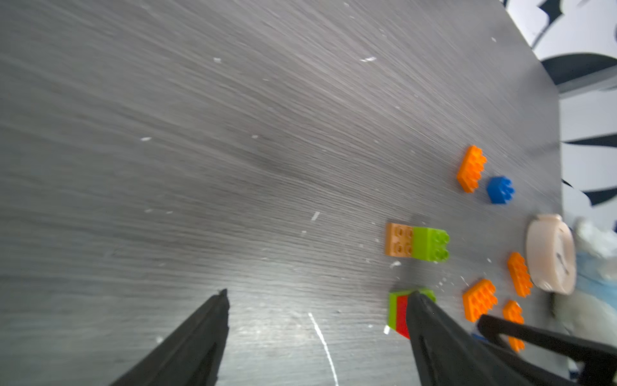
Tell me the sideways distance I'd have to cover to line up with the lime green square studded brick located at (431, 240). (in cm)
12.3 cm to the right or so.
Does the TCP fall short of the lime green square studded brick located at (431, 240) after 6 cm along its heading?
Yes.
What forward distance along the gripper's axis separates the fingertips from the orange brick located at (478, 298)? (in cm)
Around 13.5 cm to go.
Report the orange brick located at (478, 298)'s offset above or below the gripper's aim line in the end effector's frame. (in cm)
Move the gripper 17.2 cm down.
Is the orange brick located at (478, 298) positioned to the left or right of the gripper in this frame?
Easy: right.
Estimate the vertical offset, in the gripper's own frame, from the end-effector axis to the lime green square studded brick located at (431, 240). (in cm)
Shift 6.0 cm down.
